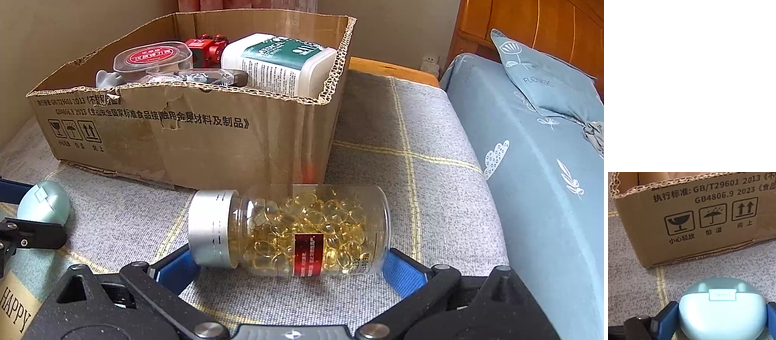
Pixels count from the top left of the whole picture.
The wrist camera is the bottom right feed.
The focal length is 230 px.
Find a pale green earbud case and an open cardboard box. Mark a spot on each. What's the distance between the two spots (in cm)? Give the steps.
Pale green earbud case: pixel (723, 313), depth: about 12.8 cm
Open cardboard box: pixel (757, 218), depth: about 17.7 cm
Offset in the image plane: about 6.7 cm
Depth offset = 17.7 - 12.8 = 4.9 cm
Distance = sqrt(offset in the image plane^2 + depth offset^2) = sqrt(6.7^2 + 4.9^2) = 8.3 cm
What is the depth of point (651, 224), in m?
0.147
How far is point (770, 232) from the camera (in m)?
0.195
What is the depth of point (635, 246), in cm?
15.8
